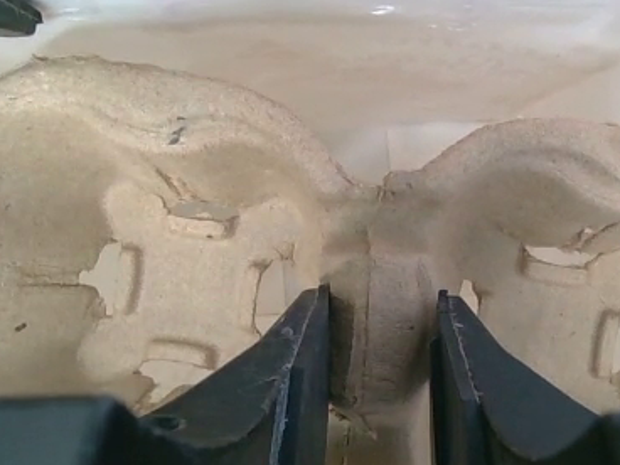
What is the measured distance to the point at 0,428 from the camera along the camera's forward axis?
36 mm

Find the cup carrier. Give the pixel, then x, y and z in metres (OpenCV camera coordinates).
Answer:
(110,228), at (-0.053, -0.001, 0.185)

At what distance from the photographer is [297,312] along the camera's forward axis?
12.5cm

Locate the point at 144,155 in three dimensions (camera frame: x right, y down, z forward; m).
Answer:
(-0.037, -0.017, 0.155)

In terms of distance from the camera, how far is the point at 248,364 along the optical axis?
9.8 cm

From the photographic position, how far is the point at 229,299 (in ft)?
0.60

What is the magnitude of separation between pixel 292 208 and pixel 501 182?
0.05 meters

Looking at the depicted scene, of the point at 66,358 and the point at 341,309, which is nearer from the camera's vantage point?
the point at 341,309

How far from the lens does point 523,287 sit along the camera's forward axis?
16.9cm

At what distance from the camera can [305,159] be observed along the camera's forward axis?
0.14 m

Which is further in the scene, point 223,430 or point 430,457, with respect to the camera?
point 430,457

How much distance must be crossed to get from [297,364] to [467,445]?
0.03m

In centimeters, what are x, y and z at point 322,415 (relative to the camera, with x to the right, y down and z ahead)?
(0.2, 3.1, 11.3)

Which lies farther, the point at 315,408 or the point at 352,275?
the point at 352,275

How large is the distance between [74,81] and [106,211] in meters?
0.04

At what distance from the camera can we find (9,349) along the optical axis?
17.0 cm

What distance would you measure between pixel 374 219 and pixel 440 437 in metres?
0.05

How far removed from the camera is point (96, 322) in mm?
188
